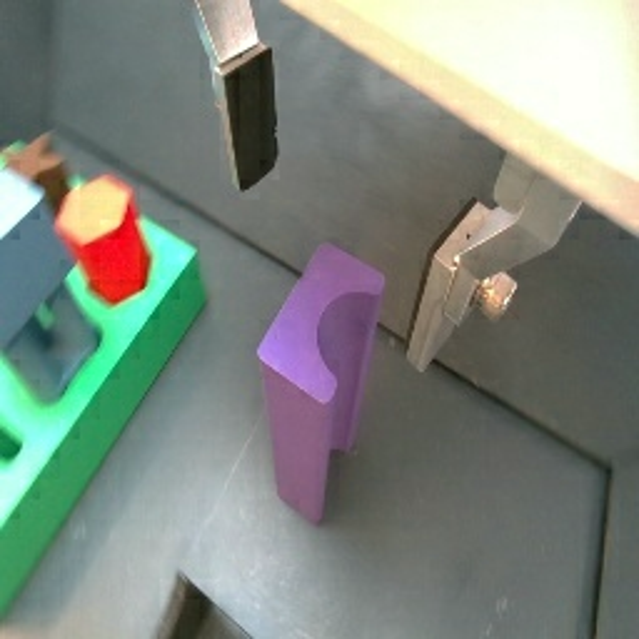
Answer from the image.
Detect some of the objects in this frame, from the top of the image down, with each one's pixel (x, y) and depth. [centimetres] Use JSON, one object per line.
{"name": "black plastic part", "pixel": [245, 83], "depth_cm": 13.9}
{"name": "brown star block", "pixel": [38, 160], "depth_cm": 29.5}
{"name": "red hexagonal block", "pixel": [98, 220], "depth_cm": 26.7}
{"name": "dark blue block", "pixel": [33, 260], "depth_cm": 21.2}
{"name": "purple block", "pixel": [315, 350], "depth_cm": 16.7}
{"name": "green shape sorting board", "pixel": [48, 453], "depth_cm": 24.7}

